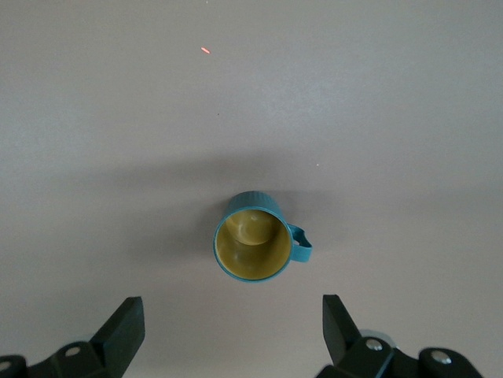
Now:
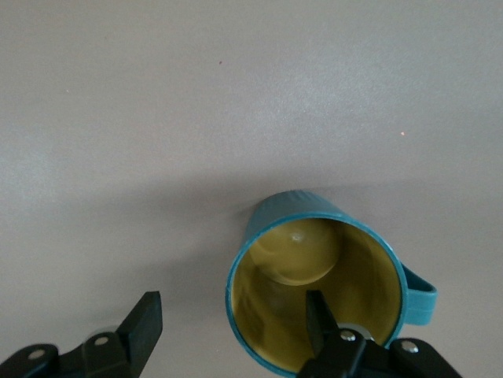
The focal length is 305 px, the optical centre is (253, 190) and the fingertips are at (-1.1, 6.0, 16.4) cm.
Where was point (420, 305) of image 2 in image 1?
[301, 252]
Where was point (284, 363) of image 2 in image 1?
[241, 275]
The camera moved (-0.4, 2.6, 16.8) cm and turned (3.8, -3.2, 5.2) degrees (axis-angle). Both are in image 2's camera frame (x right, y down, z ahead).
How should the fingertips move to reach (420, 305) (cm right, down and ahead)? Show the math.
In image 1: (301, 252)
Lens distortion: small
With the camera's turn undone = (301, 252) rotated by (-3.8, 3.2, -5.2) degrees = (326, 269)
Shift in x = 326 - 420 = -94 px
Pixels from centre = 326 - 253 = 73 px
Depth = (focal length * move right - pixels from centre * move ahead) / shift = (305 * (-0.4) - 73 * 16.8) / (-94) = (-122 - 1226.4) / (-94) = -1348.4 / (-94) = 14.3 cm
Right of the camera = (x - centre x) * depth / focal length = (420 - 253) * 14.3 / 305 = 7.8 cm
Down from the camera = (y - centre y) * depth / focal length = (305 - 190) * 14.3 / 305 = 5.4 cm
From the fingertips = (right, down, depth) - fingertips = (7.8, 5.4, 14.3) - (-1.1, 6.0, 16.4) = (8.9, -0.6, -2.1) cm
Between the fingers? no
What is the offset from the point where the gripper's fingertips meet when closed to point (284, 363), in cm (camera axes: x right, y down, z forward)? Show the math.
In image 1: (241, 275)
Lens distortion: small
With the camera's turn undone = (241, 275) rotated by (-3.8, 3.2, -5.2) degrees = (267, 297)
Shift in y = 297 - 363 = -66 px
Pixels from centre = 297 - 190 = 107 px
Depth = (focal length * move down - pixels from centre * move ahead) / shift = (305 * 2.6 - 107 * 16.8) / (-66) = (793 - 1797.6) / (-66) = -1004.6 / (-66) = 15.2 cm
Right of the camera = (x - centre x) * depth / focal length = (284 - 253) * 15.2 / 305 = 1.5 cm
Down from the camera = (y - centre y) * depth / focal length = (363 - 190) * 15.2 / 305 = 8.6 cm
From the fingertips = (right, down, depth) - fingertips = (1.5, 8.6, 15.2) - (-1.1, 6.0, 16.4) = (2.6, 2.6, -1.2) cm
Between the fingers? no
